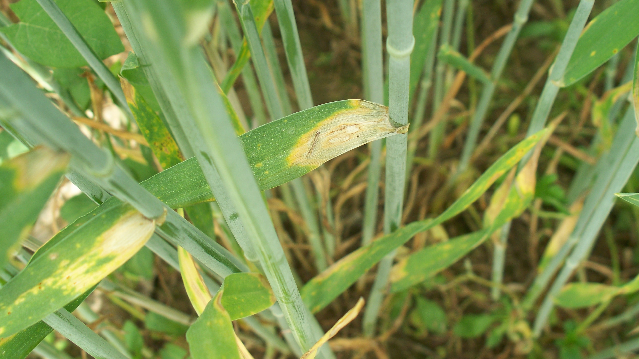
what is distance of the waxy blue-green stem at (372, 59) to the camera Approx. 17.0 cm
what is distance of the small green leaflet at (53, 39) to the camera Approx. 16.7 cm
what is distance of the spot at pixel (100, 238) to the camera Approx. 11.4 cm
